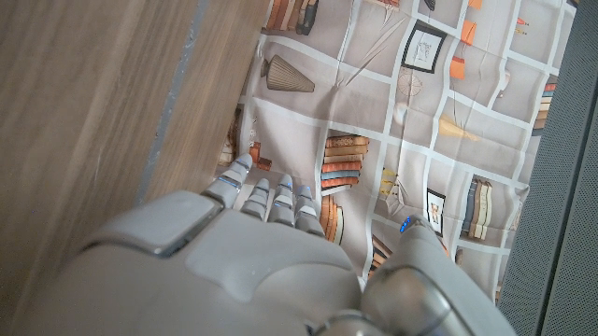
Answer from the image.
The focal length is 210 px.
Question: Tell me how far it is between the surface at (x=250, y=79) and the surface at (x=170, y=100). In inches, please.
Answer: 11.5 inches

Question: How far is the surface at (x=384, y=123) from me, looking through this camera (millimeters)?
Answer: 525 millimeters

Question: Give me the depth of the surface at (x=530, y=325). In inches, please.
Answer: 39.0 inches

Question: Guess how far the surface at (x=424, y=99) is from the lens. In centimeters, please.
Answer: 54.7 centimeters

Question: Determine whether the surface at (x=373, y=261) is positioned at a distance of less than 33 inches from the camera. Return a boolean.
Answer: True

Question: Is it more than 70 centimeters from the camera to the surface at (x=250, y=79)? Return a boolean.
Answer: False

